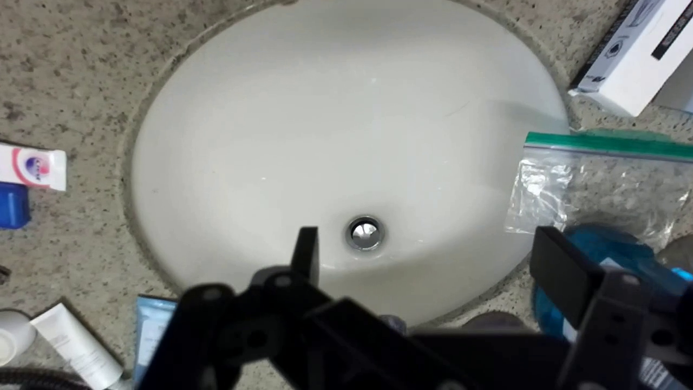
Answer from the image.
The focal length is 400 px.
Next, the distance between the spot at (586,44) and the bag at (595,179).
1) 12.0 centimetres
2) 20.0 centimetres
1
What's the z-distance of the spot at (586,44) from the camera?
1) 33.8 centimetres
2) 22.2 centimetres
1
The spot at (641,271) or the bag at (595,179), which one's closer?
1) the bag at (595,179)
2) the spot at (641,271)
2
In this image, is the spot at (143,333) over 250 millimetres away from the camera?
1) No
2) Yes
2
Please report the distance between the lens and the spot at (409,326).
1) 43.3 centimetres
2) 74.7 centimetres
1
